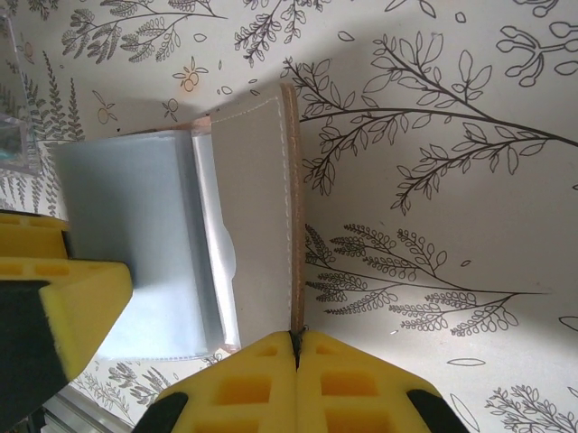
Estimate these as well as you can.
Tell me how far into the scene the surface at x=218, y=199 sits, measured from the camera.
About 14.4 centimetres from the camera.
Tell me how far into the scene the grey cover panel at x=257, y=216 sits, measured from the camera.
About 12.3 centimetres from the camera.
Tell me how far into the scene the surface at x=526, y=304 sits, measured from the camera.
About 9.8 centimetres from the camera.
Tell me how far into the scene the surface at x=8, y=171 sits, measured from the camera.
About 21.4 centimetres from the camera.
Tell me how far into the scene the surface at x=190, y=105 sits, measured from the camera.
About 14.6 centimetres from the camera.
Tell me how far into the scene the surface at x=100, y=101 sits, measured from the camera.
About 17.6 centimetres from the camera.
